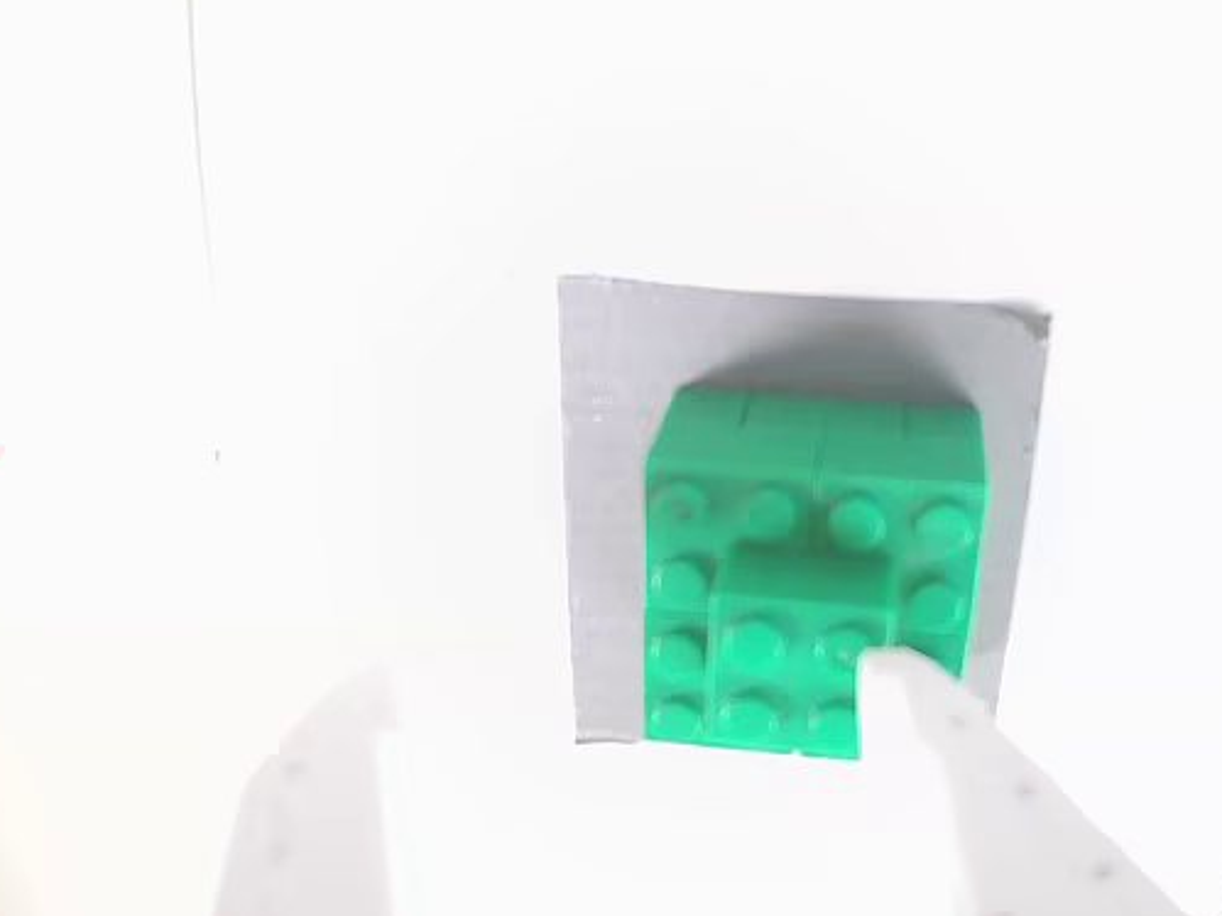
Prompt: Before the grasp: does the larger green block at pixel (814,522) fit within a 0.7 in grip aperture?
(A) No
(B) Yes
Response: A

